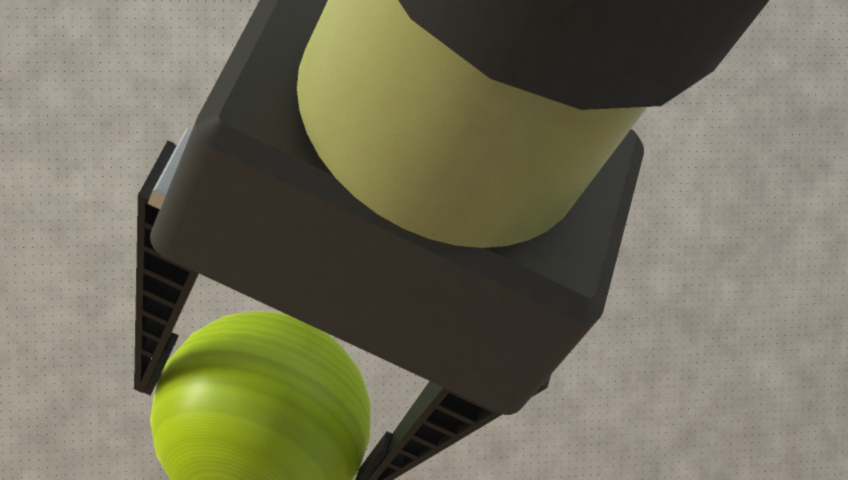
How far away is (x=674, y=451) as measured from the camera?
8.788ft

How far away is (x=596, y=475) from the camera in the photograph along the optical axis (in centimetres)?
265.1

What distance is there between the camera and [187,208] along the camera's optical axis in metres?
0.322

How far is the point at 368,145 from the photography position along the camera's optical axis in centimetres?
29.3

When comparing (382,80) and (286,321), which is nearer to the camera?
(382,80)

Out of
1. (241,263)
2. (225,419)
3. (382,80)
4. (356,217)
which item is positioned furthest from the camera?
(225,419)

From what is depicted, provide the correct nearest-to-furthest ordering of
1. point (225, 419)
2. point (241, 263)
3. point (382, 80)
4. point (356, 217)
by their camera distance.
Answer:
1. point (382, 80)
2. point (356, 217)
3. point (241, 263)
4. point (225, 419)

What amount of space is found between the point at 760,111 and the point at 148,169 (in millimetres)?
1014

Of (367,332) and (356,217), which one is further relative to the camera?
(367,332)

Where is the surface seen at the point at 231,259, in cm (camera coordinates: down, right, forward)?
(0.4, -4.0, 33.0)

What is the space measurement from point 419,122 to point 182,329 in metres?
2.210

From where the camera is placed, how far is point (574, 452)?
263.6 centimetres

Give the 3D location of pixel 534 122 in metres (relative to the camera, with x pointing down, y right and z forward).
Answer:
(-0.021, 0.019, 0.275)

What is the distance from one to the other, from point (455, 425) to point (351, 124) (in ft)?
0.411

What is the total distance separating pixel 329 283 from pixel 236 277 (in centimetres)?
2.1

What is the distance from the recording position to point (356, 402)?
0.423 metres

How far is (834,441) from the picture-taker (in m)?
2.747

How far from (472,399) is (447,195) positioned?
67 millimetres

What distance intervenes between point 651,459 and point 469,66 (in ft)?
8.088

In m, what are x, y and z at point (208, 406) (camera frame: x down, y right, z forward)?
(0.043, -0.056, 0.409)

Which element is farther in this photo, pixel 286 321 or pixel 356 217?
pixel 286 321

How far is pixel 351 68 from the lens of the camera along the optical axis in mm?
288

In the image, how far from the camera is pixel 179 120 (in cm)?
240.9
